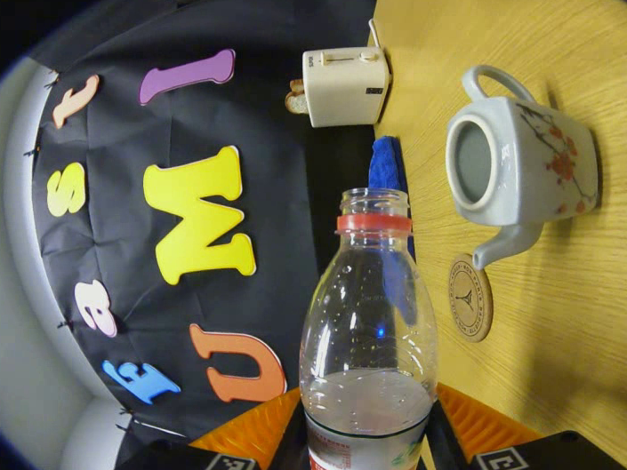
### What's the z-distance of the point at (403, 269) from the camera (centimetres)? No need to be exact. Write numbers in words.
Ten centimetres.

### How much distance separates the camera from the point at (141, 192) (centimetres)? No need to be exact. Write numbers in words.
Sixty-seven centimetres.

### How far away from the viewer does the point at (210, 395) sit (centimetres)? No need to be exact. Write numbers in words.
Seventy-two centimetres.

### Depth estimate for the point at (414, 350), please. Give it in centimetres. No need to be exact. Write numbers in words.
Nine centimetres.

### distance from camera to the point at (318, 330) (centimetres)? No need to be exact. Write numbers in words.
Ten centimetres.

